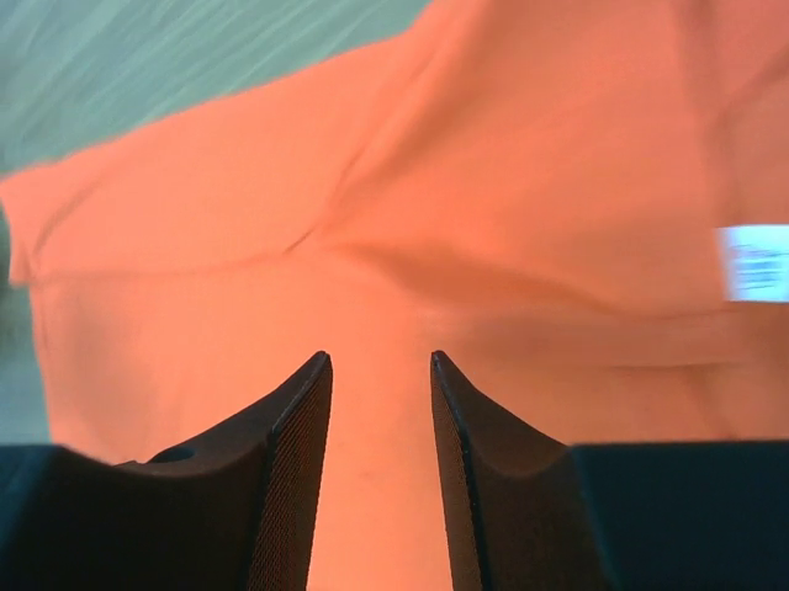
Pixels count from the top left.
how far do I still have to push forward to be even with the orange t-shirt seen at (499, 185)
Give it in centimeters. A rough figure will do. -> 9 cm
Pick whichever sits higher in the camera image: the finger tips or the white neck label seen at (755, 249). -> the white neck label seen at (755, 249)
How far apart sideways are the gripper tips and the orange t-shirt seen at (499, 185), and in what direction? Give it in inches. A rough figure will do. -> 2 in to the right
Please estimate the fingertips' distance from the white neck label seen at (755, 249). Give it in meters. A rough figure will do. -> 0.13 m
